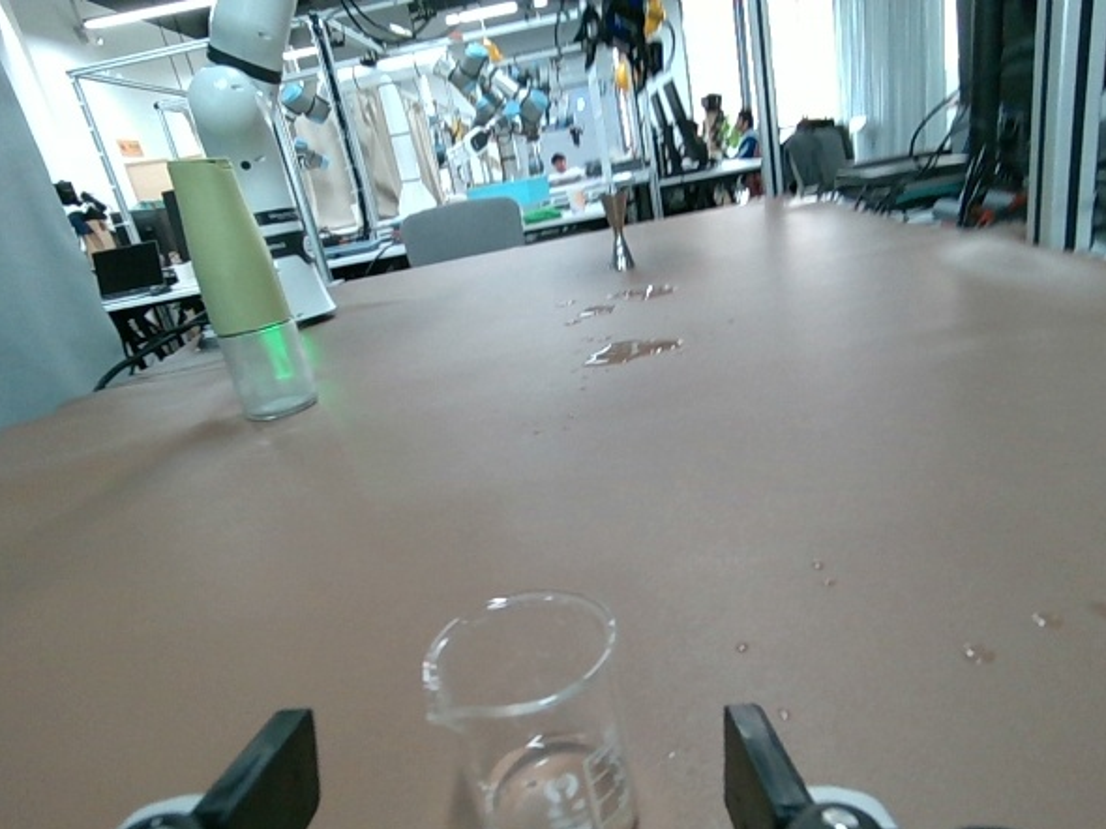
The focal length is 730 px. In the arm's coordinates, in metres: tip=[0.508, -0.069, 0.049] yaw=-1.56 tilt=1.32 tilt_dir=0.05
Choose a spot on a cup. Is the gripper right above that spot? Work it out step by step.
Cup: pixel (518, 674)
Spot straight below the gripper: (523, 719)
Offset right in the image ≈ -0.007 m
Offset up in the image ≈ 0.037 m
Image right, in the arm's axes = (cos(yaw), sin(yaw)) = (cos(-1.56), sin(-1.56)) = (0.011, -1.000)
Image up, in the arm's axes = (-sin(yaw), cos(yaw)) = (1.000, 0.011)
Move = offset right · image right + offset up · image up = -0.007 · (0.011, -1.000) + 0.037 · (1.000, 0.011) = (0.037, 0.007) m
Target = tip + move = (0.508, -0.069) + (0.037, 0.007) = (0.545, -0.062) m
Distance to move = √(0.037² + 0.007²) = 0.038 m
Lined up (within 0.02 m)? 0.038 ≥ 0.02, so no
